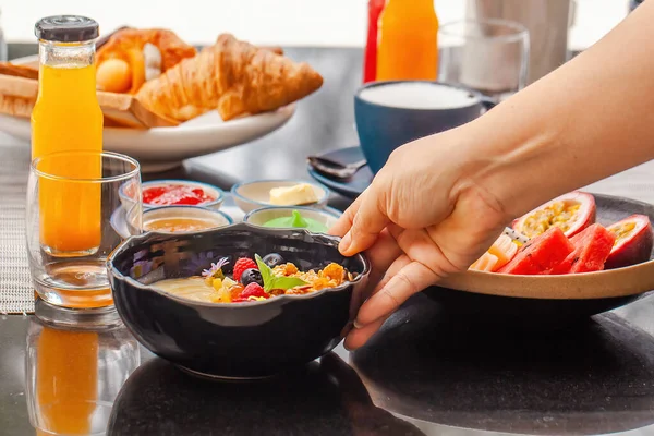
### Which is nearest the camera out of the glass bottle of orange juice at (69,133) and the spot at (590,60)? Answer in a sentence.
Between the spot at (590,60) and the glass bottle of orange juice at (69,133), the nearer to the camera turns out to be the spot at (590,60).

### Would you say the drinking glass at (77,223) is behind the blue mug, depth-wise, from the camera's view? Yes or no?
No

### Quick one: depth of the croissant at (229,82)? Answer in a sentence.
The distance between the camera and the croissant at (229,82) comes out to 1407 mm.

